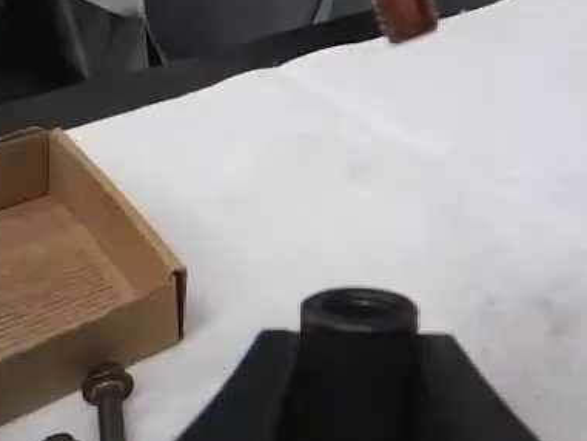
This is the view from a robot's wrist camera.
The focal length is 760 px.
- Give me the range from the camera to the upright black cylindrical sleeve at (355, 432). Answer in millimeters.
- 105 mm
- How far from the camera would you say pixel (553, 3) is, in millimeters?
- 745 mm
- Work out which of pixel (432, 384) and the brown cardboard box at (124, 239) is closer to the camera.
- Pixel (432, 384)
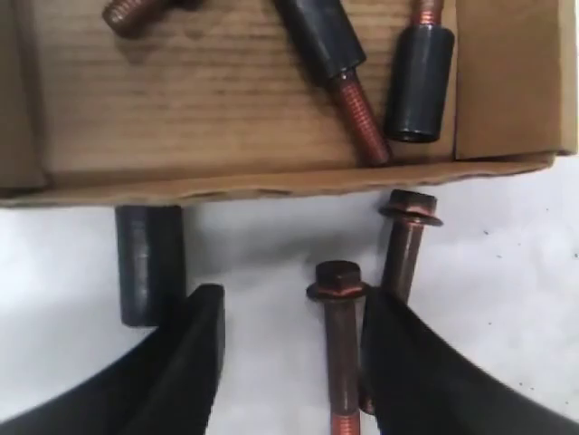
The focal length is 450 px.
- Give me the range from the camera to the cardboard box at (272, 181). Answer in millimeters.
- 115 mm
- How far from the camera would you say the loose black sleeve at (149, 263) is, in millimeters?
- 120 mm
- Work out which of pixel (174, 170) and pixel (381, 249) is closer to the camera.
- Pixel (174, 170)
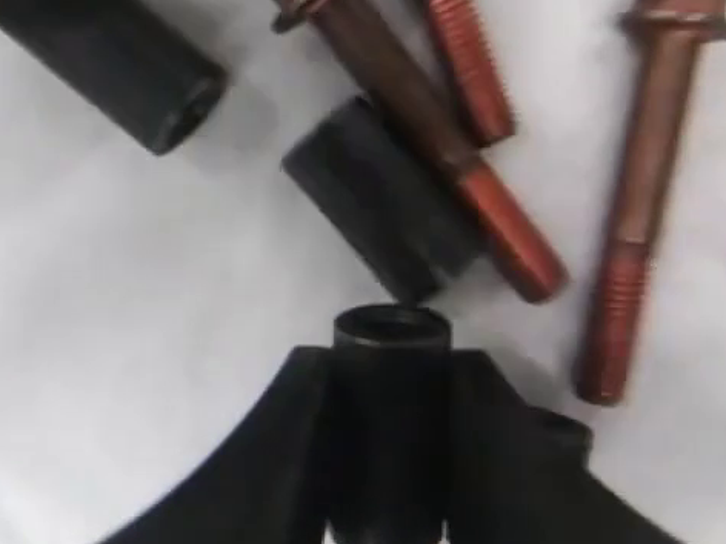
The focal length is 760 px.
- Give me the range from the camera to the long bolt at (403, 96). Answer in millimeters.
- 123 mm
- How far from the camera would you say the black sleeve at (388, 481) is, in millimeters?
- 109 mm
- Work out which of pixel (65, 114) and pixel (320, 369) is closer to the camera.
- Pixel (320, 369)
